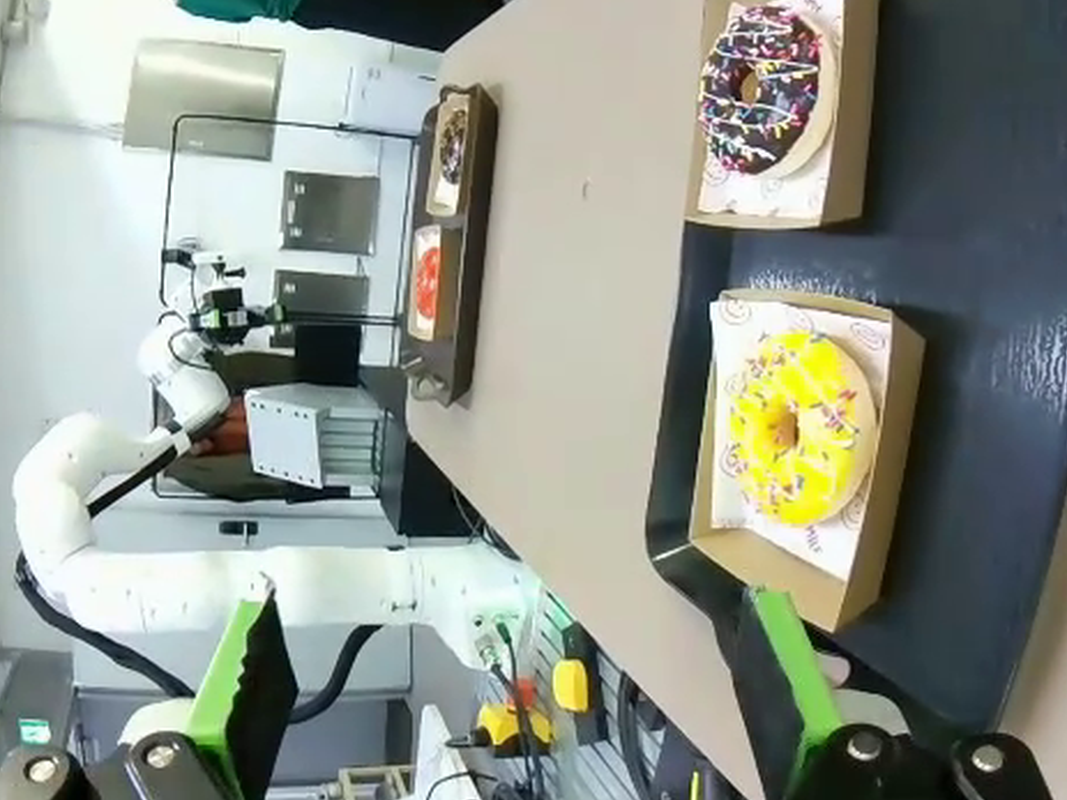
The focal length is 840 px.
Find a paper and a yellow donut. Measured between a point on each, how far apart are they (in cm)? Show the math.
Paper: at (826, 545), depth ~ 37.1 cm
Yellow donut: at (805, 406), depth ~ 37.2 cm
Gap in the image plane ~ 6.7 cm
Depth gap = 37.2 - 37.1 = 0.1 cm
Distance = sqrt(gap in the image plane**2 + depth gap**2) = sqrt(6.7**2 + 0.1**2) = 6.7 cm
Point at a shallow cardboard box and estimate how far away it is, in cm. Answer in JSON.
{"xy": [826, 602], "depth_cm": 35.6}
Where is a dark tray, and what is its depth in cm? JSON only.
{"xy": [980, 236], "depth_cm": 31.0}
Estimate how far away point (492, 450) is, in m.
0.909
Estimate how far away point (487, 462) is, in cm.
91.9
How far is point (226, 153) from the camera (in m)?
4.194
